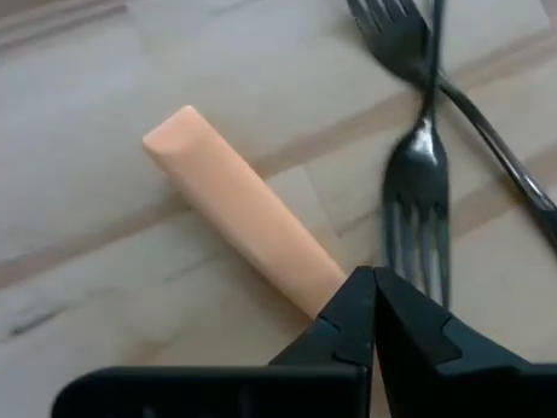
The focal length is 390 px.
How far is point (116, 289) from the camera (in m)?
0.103
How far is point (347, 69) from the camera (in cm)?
12.4
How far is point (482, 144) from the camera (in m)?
0.129
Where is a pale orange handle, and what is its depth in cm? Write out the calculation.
Pixel: (247, 209)
Opposite edges: (221, 234), (270, 188)
Size in pixels = √((270 - 221)² + (234 - 188)²) = 67 px
Real size ≈ 1.8 cm
Distance from the camera = focal length × real size / size in pixels = 390 × 1.8 / 67 = 10.5 cm
